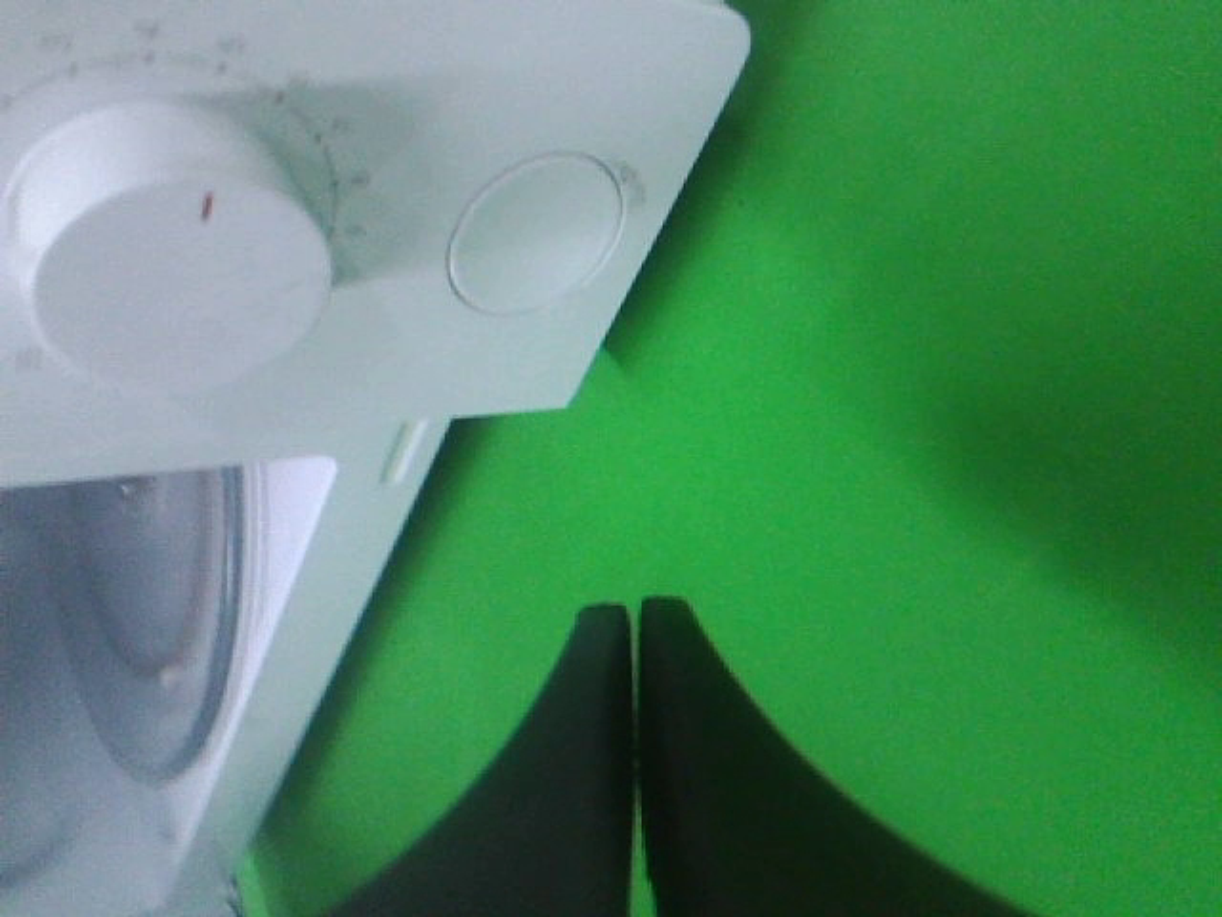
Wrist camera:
(1) Planning a pinch grasp on the round button: how wide is it? Give it in meters.
Solution: 0.033m
(2) How far away from the viewer does the dial sit? Give it in meters.
Solution: 0.119m
(3) Tell me the distance from the viewpoint to the round button. Give it in meters.
Solution: 0.168m
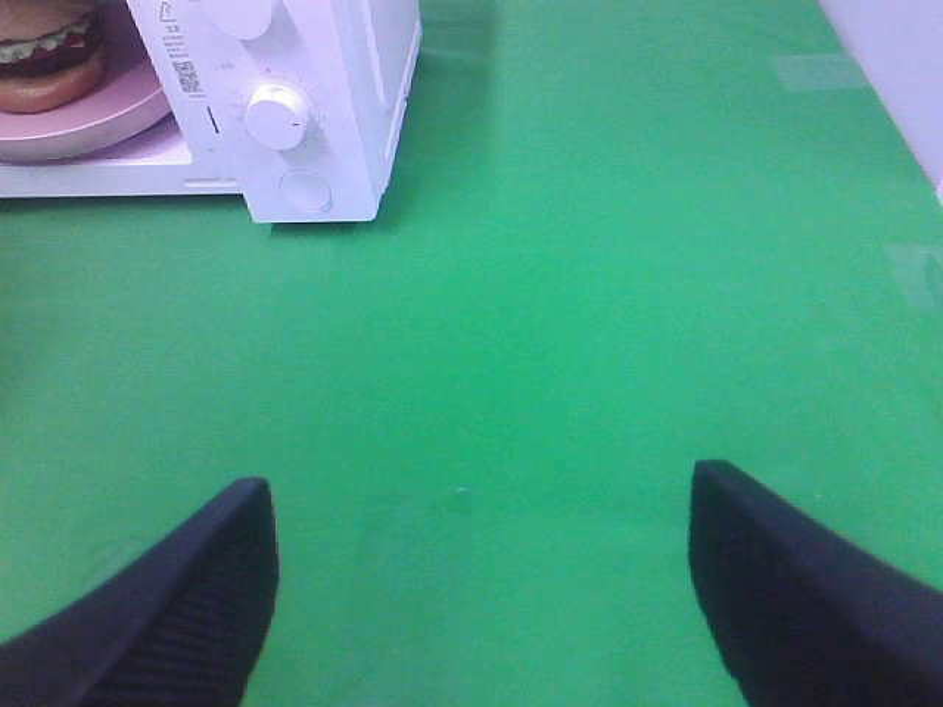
(4) Planning a pinch grasp on one of the control knobs: how wide is it? Give it in meters.
Solution: 0.036m
(5) How far away from the viewer does the burger sit? Give it in meters.
Solution: 0.541m
(6) Tell me the distance from the viewpoint to the control knobs. Give it in meters.
Solution: 0.450m
